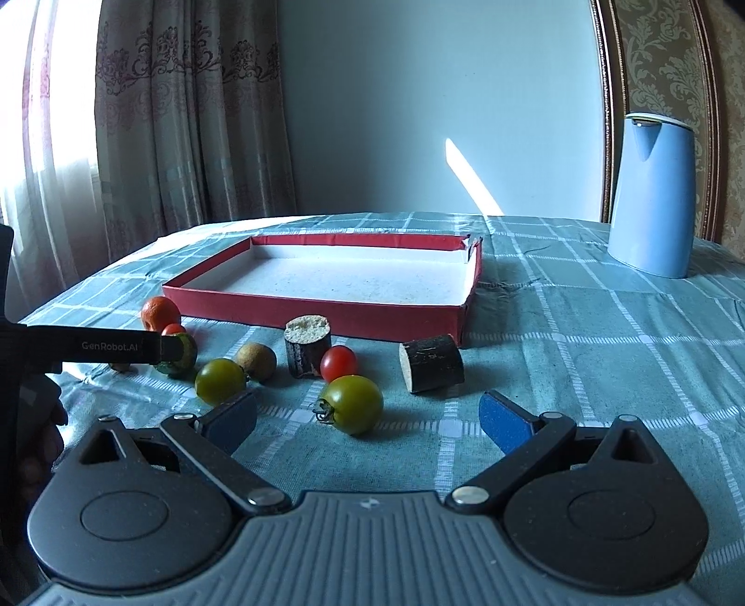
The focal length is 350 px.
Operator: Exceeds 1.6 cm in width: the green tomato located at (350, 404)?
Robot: Yes
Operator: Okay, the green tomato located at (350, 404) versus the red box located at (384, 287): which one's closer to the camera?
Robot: The green tomato, it seems.
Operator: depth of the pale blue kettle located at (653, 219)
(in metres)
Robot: Approximately 0.350 m.
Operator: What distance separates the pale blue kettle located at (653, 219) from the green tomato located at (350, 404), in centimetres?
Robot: Estimated: 47.1 cm.
